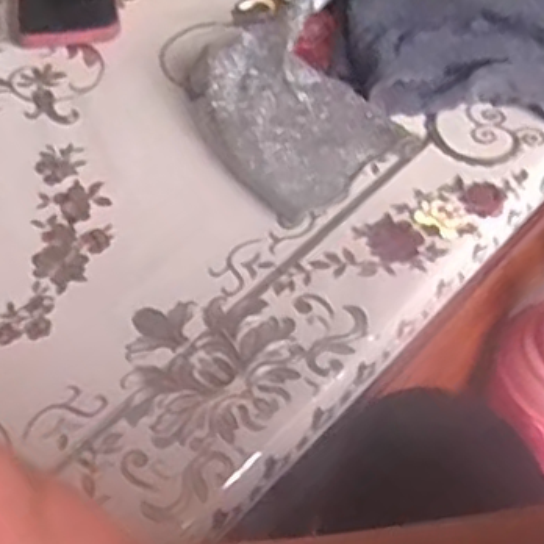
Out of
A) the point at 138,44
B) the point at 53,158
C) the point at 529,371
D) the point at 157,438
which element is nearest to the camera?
the point at 157,438

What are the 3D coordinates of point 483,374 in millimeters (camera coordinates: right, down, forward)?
(187, 92, 785)

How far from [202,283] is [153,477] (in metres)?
0.135

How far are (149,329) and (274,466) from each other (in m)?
0.112

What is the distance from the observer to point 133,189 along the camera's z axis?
0.590 meters

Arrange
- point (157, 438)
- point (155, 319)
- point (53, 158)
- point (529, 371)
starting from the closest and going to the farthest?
point (157, 438) → point (155, 319) → point (53, 158) → point (529, 371)

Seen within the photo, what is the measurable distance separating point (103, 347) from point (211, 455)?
96mm

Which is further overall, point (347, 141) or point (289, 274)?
point (347, 141)

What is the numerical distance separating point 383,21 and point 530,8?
11.3 cm

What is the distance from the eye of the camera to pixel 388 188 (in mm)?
601

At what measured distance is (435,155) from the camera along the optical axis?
2.055 feet

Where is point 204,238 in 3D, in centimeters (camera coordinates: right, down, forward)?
(-4.4, -2.1, 56.6)

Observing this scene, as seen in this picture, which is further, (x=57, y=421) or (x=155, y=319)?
(x=155, y=319)

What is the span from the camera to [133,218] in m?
0.573

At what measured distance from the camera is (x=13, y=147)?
2.015ft

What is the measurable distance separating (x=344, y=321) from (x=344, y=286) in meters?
0.026

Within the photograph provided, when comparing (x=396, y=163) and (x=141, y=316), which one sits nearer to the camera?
(x=141, y=316)

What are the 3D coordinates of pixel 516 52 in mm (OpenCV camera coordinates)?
(177, -158, 670)

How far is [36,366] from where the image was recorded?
49.9 cm

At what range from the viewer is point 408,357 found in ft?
2.450

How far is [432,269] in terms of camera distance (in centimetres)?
56.1

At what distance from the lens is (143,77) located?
0.669 meters

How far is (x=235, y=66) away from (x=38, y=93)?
0.484 feet
